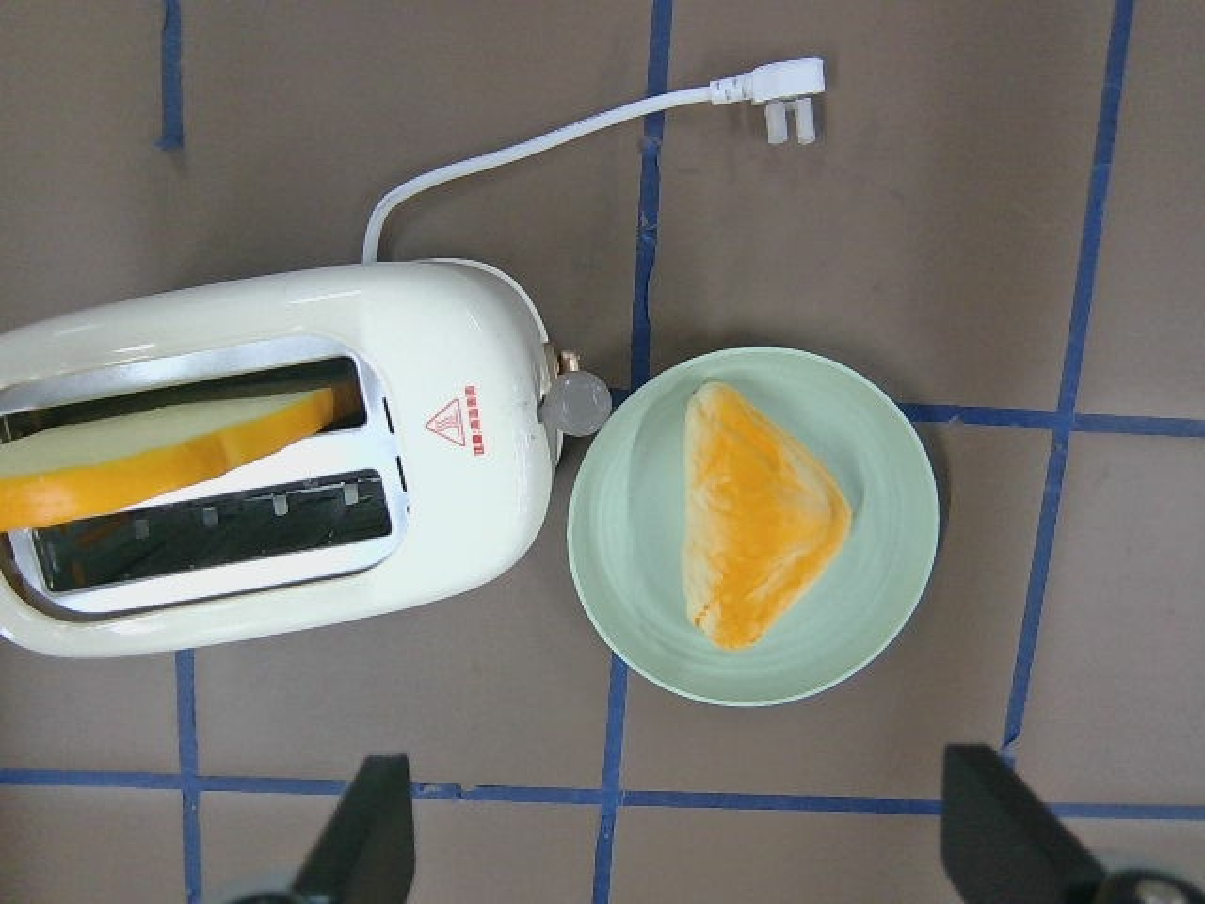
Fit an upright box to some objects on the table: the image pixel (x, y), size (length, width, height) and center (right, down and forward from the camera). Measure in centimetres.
light green plate: [627, 494], [19.6, 19.4, 1.9], [8.2, 4.2, 47.8] cm

